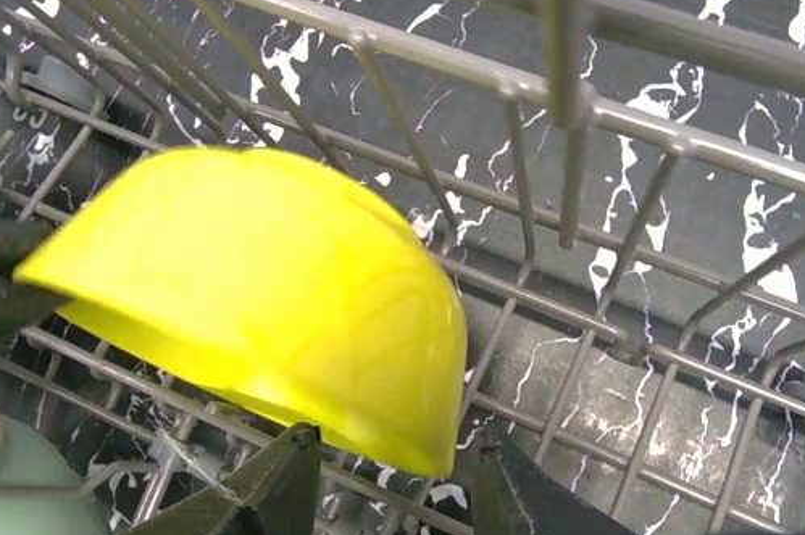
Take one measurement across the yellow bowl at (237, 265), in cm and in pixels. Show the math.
Actual size ≈ 8.7 cm
Opposite edges: (94, 198), (462, 370)
Size in pixels = √((462 − 94)² + (370 − 198)²) = 406 px
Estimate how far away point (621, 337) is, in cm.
27.4
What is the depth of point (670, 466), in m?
0.268
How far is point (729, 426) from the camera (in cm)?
26.6
